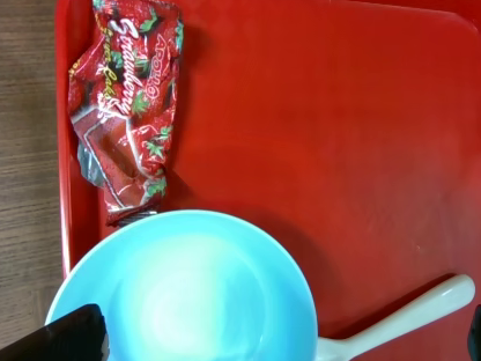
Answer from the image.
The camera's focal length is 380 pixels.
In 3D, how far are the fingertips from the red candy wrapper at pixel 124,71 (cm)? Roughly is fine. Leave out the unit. 17
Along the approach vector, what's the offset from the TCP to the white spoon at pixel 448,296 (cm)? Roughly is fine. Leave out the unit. 12
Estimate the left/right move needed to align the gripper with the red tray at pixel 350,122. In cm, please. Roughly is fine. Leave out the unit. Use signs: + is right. +4
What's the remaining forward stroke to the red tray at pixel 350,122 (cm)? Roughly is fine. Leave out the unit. 17
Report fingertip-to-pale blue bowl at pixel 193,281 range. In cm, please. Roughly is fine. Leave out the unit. 13
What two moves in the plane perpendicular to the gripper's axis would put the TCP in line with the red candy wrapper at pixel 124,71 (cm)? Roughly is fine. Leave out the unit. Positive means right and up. (-9, +4)
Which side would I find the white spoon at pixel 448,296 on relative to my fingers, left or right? right
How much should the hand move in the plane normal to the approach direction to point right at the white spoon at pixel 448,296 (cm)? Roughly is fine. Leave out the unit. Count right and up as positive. (+10, -10)
